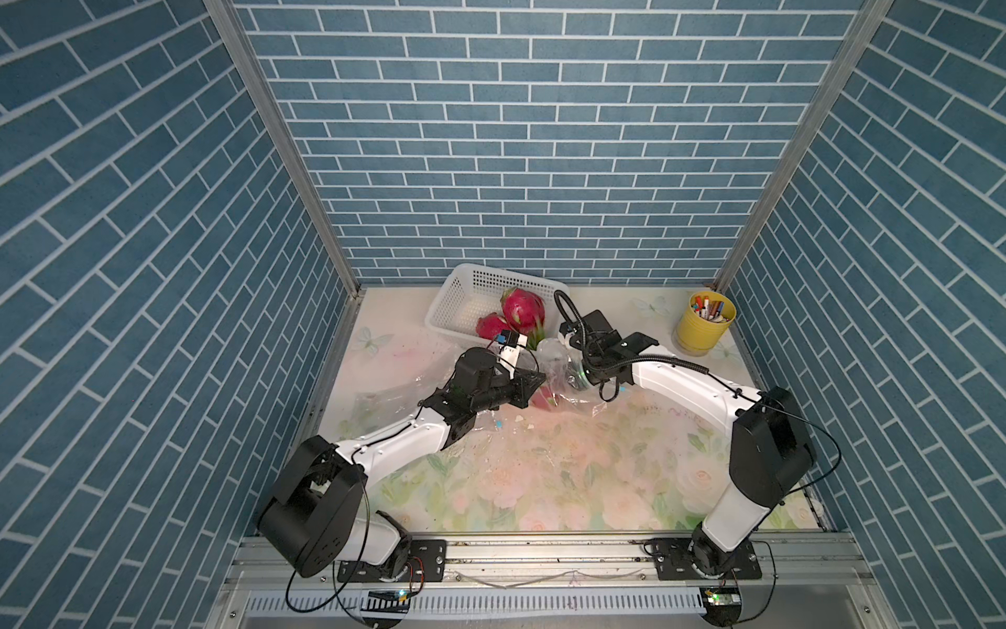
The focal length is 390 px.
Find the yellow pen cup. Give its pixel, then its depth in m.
(706, 315), 1.028 m
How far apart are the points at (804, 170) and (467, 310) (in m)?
0.93
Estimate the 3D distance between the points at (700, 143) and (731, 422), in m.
0.72
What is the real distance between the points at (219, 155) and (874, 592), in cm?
148.0
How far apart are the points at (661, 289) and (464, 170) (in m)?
0.73
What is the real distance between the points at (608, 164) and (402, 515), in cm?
93.6
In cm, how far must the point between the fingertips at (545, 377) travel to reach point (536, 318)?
21.4
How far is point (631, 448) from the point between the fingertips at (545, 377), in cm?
28.3
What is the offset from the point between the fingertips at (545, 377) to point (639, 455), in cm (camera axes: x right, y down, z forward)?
22.2, 19.1, 7.0
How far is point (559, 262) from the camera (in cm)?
120.1
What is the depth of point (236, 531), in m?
0.76
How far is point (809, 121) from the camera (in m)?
0.86
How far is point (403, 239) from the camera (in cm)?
112.7
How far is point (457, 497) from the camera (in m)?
0.83
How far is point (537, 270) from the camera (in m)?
1.22
